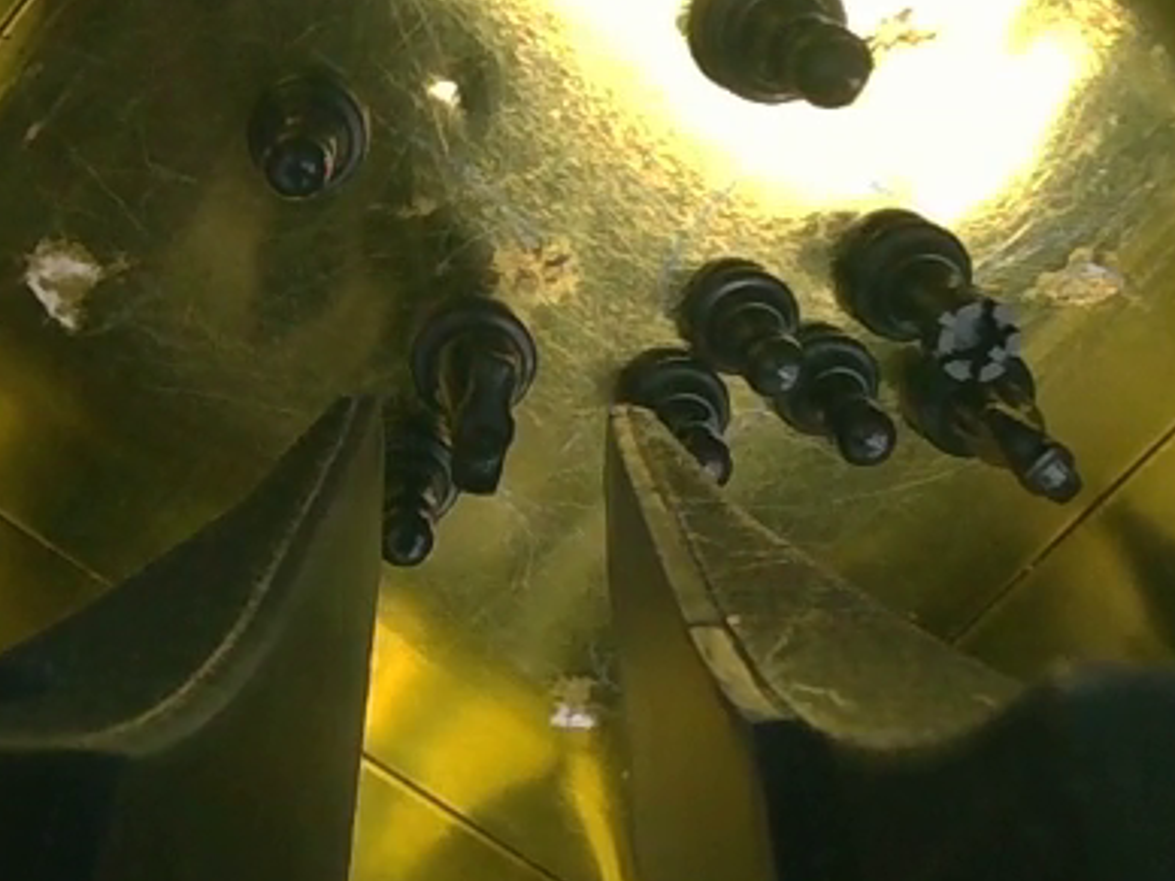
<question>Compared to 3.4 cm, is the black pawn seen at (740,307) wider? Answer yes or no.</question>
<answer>no</answer>
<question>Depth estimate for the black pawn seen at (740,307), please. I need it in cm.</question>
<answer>approximately 18.2 cm</answer>
